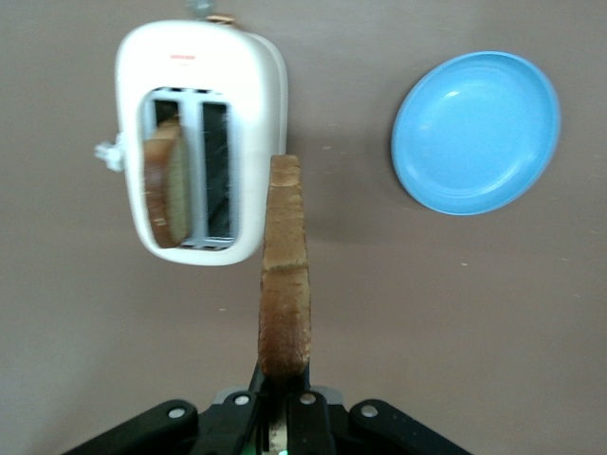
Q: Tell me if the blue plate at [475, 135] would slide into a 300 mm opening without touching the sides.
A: Yes
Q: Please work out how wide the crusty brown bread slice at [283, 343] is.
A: 16 mm
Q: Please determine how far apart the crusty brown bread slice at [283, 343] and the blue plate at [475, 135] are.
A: 434 mm
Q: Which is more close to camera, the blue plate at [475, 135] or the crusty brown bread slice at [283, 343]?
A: The crusty brown bread slice
